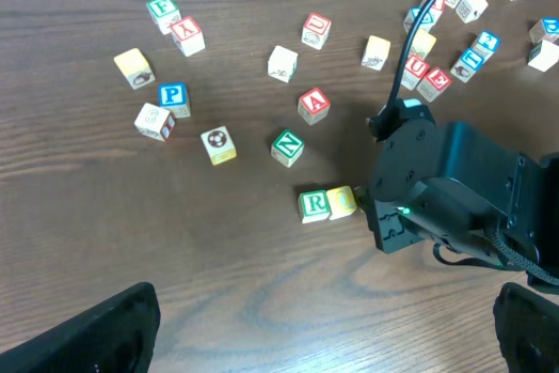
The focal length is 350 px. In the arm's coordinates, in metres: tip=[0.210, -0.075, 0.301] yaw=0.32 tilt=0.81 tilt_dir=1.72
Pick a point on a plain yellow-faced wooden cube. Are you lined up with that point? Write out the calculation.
Plain yellow-faced wooden cube: at (340, 197)
Where the gripper would land if it went straight down: (274, 303)
Gap right in the picture ≈ 0.069 m
Gap up in the picture ≈ 0.117 m
Picture right, in the arm's axes = (cos(yaw), sin(yaw)) = (cos(0.32), sin(0.32)) = (0.949, 0.315)
Picture up, in the arm's axes = (-sin(yaw), cos(yaw)) = (-0.315, 0.949)
Move = gap right * picture right + gap up * picture up = 0.069 * (0.949, 0.315) + 0.117 * (-0.315, 0.949) = (0.029, 0.133) m
Goal = tip + move = (0.210, -0.075) + (0.029, 0.133) = (0.239, 0.058) m
Length of the move = sqrt(0.029^2 + 0.133^2) = 0.136 m
Lined up (within 0.02 m)? 0.136 >= 0.02, so no
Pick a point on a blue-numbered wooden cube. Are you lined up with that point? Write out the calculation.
Blue-numbered wooden cube: at (173, 93)
Where the gripper would land if it went straight down: (274, 303)
Gap right in the picture ≈ -0.131 m
Gap up in the picture ≈ 0.231 m
Picture right, in the arm's axes = (cos(yaw), sin(yaw)) = (cos(0.32), sin(0.32)) = (0.949, 0.315)
Picture up, in the arm's axes = (-sin(yaw), cos(yaw)) = (-0.315, 0.949)
Move = gap right * picture right + gap up * picture up = -0.131 * (0.949, 0.315) + 0.231 * (-0.315, 0.949) = (-0.197, 0.178) m
Goal = tip + move = (0.210, -0.075) + (-0.197, 0.178) = (0.013, 0.103) m
Length of the move = sqrt((-0.197)^2 + 0.178^2) = 0.266 m
Lined up (within 0.02 m)? 0.266 >= 0.02, so no
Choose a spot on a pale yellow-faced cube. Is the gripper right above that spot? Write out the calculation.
Pale yellow-faced cube: at (377, 52)
Where the gripper would land if it went straight down: (274, 303)
Gap right in the picture ≈ 0.121 m
Gap up in the picture ≈ 0.323 m
Picture right, in the arm's axes = (cos(yaw), sin(yaw)) = (cos(0.32), sin(0.32)) = (0.949, 0.315)
Picture up, in the arm's axes = (-sin(yaw), cos(yaw)) = (-0.315, 0.949)
Move = gap right * picture right + gap up * picture up = 0.121 * (0.949, 0.315) + 0.323 * (-0.315, 0.949) = (0.013, 0.345) m
Goal = tip + move = (0.210, -0.075) + (0.013, 0.345) = (0.223, 0.270) m
Length of the move = sqrt(0.013^2 + 0.345^2) = 0.345 m
Lined up (within 0.02 m)? 0.345 >= 0.02, so no
